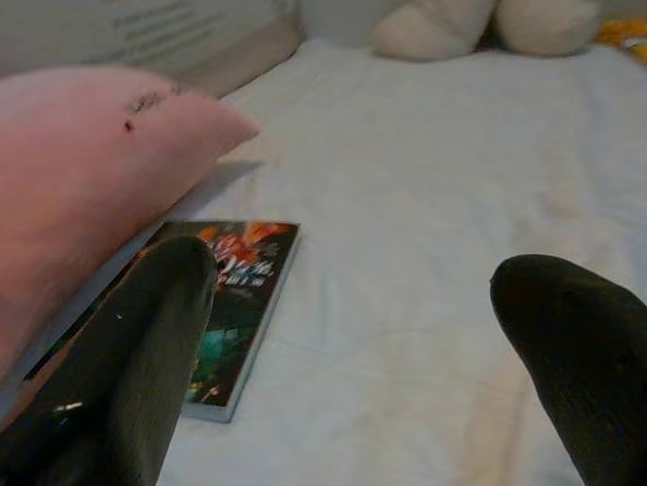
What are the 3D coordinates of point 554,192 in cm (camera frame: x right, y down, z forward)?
(24.5, -5.3, 46.7)

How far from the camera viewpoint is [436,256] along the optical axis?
389 mm

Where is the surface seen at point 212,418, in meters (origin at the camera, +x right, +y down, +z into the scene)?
(-0.067, 0.107, 0.271)

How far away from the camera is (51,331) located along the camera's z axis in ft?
1.124

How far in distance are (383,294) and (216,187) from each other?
272 millimetres

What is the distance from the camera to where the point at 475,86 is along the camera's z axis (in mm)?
792

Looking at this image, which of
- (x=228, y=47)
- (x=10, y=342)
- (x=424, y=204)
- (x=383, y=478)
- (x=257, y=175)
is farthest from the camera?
(x=228, y=47)

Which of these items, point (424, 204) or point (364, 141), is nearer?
point (424, 204)

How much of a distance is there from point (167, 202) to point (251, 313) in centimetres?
18.4

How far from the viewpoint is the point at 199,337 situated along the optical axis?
0.096 meters

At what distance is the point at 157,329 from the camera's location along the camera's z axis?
6.9 cm

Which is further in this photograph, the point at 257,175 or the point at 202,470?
the point at 257,175

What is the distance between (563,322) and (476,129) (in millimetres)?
603

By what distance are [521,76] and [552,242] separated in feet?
1.841

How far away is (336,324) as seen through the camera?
329 millimetres

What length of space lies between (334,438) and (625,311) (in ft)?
0.708

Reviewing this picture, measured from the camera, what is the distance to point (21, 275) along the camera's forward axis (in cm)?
29.7

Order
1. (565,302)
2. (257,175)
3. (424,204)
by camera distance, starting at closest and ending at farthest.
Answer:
(565,302), (424,204), (257,175)

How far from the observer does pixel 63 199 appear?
328mm

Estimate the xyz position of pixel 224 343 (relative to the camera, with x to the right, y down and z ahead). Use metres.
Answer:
(-0.069, 0.070, 0.309)

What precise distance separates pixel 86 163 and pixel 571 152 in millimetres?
534

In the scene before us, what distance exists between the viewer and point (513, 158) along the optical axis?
54.2cm

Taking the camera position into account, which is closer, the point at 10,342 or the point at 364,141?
the point at 10,342
